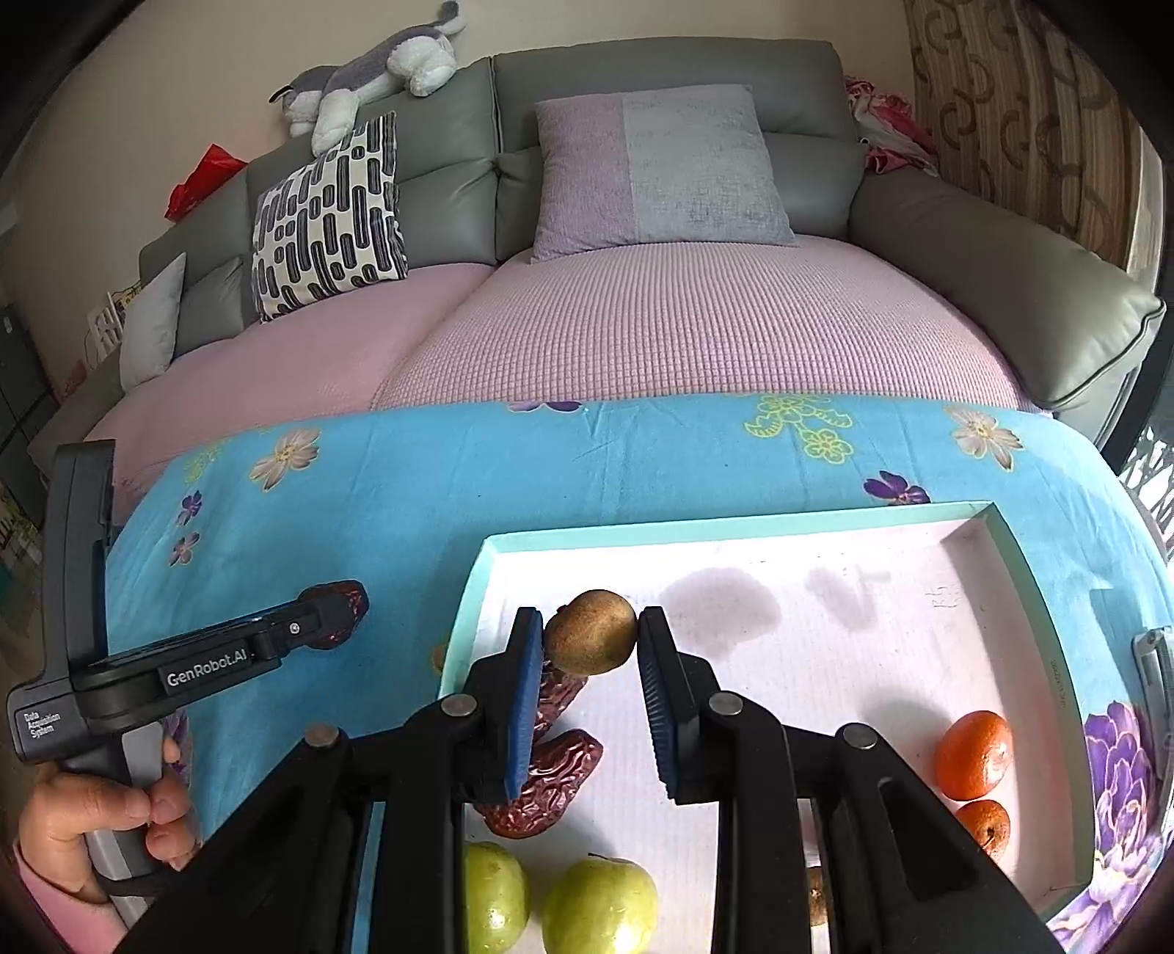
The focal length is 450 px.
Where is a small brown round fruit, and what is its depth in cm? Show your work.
Location: (588, 637)
Edges: (590, 591), (590, 676)
Apparent size = 676 − 591 = 85 px
Real size ≈ 2.3 cm
Distance from the camera = focal length × real size / apparent size = 450 × 2.3 / 85 = 12.2 cm
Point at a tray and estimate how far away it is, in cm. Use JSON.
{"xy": [899, 621], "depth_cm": 17.6}
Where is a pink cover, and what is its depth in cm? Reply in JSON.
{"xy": [698, 316], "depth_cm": 39.6}
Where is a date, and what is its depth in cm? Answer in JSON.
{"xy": [564, 763], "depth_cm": 14.3}
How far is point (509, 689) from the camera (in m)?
0.084
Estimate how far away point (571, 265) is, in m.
0.550
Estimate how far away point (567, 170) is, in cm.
55.5
